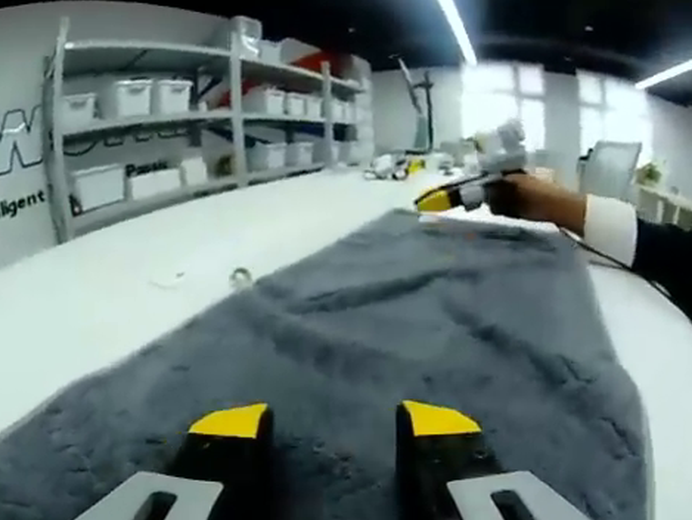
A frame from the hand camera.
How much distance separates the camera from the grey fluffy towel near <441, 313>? 9.4in
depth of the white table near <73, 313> 9.6in
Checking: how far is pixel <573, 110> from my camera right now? 172.0in
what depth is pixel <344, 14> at 125.9in
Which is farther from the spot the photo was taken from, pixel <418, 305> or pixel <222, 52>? pixel <222, 52>
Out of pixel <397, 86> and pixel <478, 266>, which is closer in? pixel <478, 266>
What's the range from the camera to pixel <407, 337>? 8.4in
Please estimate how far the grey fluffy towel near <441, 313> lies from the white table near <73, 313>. 14.8in
